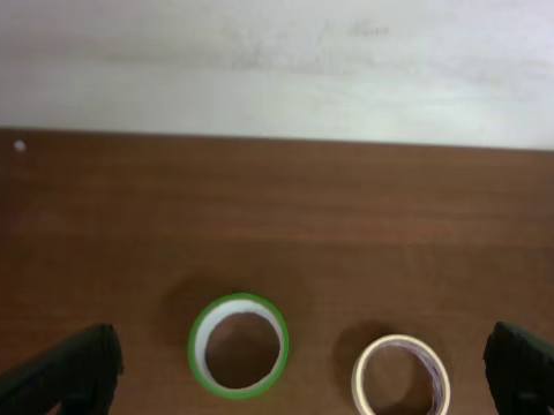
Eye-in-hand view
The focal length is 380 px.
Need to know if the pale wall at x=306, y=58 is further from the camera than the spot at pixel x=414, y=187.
no
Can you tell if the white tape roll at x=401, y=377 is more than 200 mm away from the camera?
yes
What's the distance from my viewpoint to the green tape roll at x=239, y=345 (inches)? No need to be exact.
15 in
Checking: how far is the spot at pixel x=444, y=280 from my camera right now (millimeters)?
416 mm
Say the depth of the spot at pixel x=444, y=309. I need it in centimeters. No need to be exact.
40 cm
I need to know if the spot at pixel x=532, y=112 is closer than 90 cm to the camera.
yes
